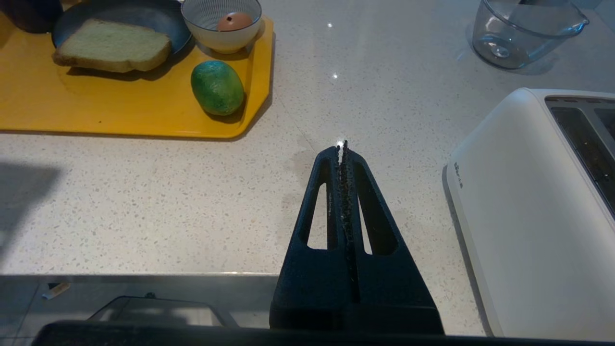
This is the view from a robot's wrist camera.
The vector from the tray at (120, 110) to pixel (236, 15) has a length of 0.214 metres.
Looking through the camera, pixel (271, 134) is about 0.411 metres away.
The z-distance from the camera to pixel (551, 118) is 0.248 metres.
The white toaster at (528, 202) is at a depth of 0.254 metres.
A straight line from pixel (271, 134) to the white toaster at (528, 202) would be 0.292 metres long.
